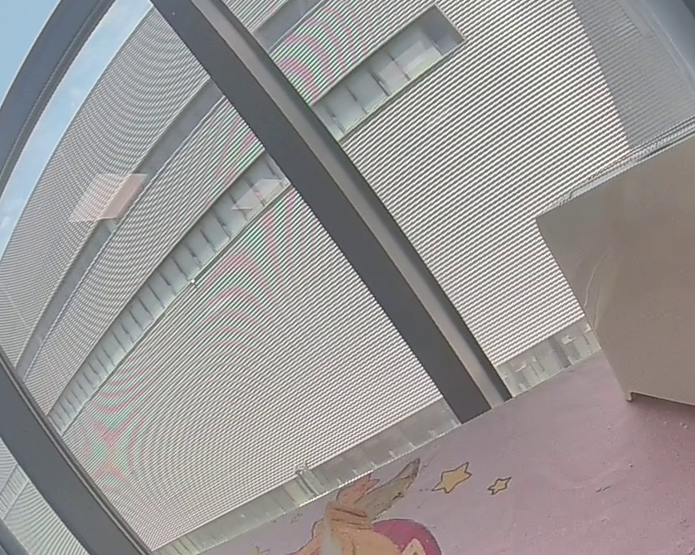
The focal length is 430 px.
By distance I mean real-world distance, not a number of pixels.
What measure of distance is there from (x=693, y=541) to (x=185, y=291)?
0.93 m

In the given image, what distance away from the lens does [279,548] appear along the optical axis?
1.346 ft

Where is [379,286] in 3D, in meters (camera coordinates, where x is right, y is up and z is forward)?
(0.049, -0.013, 0.680)

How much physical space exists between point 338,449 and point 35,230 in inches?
39.91

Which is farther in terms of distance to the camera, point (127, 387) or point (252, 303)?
point (127, 387)

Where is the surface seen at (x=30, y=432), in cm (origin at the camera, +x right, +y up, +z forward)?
(-106.3, -45.3, 117.8)

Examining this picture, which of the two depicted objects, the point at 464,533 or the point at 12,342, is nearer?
the point at 464,533

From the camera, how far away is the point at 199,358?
931mm

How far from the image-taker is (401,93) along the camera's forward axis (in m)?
0.71

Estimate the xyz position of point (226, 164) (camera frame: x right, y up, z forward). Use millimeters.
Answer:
(-228, 221, 826)

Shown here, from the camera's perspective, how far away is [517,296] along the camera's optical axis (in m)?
0.70

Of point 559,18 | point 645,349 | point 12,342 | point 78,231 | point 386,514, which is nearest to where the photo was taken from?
point 645,349

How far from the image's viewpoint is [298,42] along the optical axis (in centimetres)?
74.7

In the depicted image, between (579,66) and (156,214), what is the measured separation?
831mm

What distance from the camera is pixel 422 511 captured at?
31.6 cm

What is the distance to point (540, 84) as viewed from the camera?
635mm

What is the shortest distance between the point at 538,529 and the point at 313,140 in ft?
2.14

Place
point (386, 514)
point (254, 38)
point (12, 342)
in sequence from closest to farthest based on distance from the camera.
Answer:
point (386, 514)
point (254, 38)
point (12, 342)

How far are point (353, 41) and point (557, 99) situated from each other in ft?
1.12

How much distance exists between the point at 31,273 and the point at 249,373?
795 millimetres

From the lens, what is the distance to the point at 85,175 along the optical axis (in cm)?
96.7

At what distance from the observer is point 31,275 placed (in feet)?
3.72

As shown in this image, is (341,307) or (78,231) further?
(78,231)
